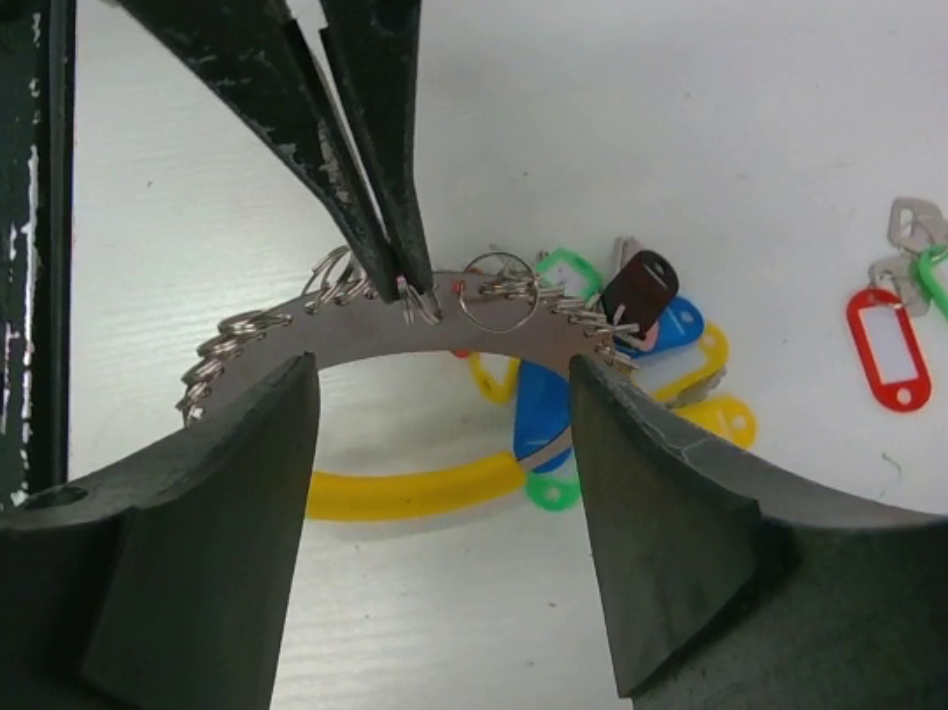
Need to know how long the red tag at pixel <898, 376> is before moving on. roughly 4.9cm
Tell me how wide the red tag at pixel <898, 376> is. roughly 2.3cm
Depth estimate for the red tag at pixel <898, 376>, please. roughly 26.0cm
